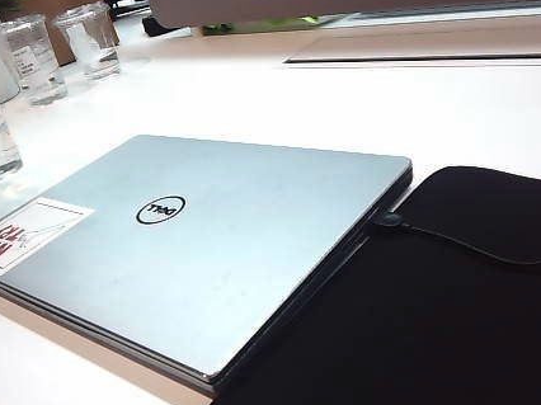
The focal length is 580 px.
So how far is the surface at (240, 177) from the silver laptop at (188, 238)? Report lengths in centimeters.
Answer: 8.4 centimeters
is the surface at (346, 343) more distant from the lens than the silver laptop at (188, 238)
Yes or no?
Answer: no
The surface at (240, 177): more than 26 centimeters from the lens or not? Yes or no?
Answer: yes
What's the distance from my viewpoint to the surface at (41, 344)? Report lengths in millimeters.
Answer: 371 millimeters
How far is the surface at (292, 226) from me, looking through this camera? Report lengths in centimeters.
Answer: 37.9 centimeters
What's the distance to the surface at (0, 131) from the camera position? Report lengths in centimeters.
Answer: 59.6 centimeters
